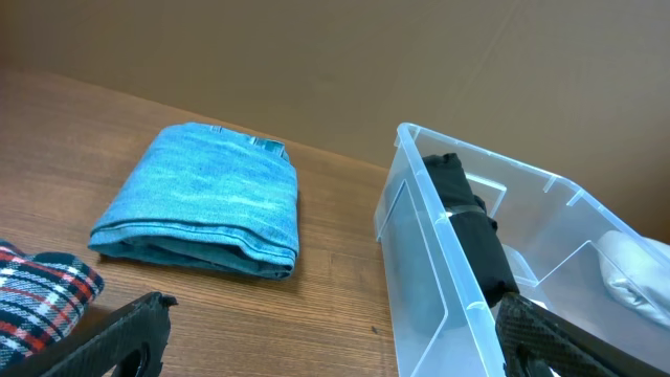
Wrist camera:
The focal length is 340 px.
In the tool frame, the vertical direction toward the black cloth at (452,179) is down.
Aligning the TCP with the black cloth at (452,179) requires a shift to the right.
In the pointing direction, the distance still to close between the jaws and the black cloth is 25.9 cm.
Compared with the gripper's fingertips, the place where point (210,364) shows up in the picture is lower.
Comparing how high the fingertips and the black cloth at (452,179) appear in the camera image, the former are lower.
